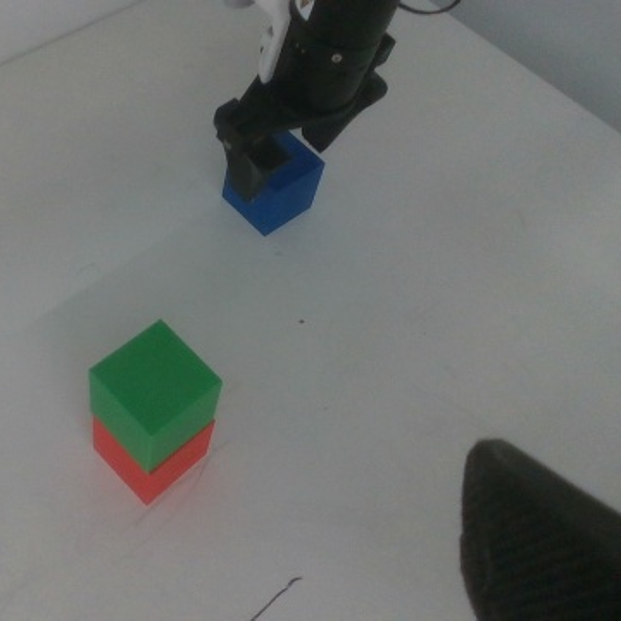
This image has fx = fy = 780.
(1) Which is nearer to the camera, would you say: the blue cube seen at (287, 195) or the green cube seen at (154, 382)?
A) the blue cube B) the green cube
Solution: B
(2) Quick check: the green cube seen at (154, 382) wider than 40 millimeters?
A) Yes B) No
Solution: A
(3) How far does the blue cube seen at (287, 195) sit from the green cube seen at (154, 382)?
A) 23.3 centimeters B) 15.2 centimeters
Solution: A
